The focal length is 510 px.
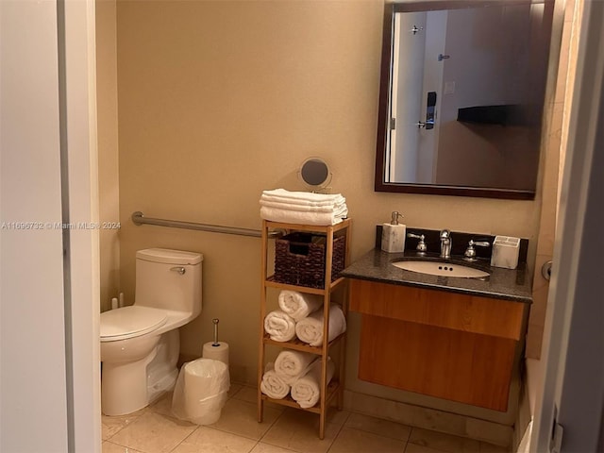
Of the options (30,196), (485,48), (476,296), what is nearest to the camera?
(30,196)

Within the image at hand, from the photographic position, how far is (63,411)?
2.42 feet

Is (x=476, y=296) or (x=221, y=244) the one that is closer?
(x=476, y=296)

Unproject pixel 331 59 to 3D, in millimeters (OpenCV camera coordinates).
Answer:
(144, -808, 2479)

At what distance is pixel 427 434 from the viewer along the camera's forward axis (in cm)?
245

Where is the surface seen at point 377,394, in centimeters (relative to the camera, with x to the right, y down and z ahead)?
(39, 85, 259)

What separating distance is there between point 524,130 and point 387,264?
814 millimetres

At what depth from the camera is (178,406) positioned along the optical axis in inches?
101

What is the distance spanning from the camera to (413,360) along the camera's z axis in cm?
222

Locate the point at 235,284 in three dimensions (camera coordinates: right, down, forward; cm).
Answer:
(-37, 32, 285)

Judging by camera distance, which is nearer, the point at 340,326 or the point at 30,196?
the point at 30,196

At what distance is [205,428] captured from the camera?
8.00 ft

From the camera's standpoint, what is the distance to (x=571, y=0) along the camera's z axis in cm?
199

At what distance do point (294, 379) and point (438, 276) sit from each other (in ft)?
2.78

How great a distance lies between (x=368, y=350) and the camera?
2299 millimetres

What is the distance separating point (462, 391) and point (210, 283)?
147 centimetres

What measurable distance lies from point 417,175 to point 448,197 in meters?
0.18

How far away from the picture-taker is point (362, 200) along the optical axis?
8.22 ft

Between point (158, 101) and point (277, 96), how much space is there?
747 millimetres

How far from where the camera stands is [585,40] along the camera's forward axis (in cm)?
50

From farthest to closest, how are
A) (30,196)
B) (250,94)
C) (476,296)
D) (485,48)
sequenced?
(250,94)
(485,48)
(476,296)
(30,196)

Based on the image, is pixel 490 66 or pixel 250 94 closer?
pixel 490 66

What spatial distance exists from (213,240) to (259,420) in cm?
99
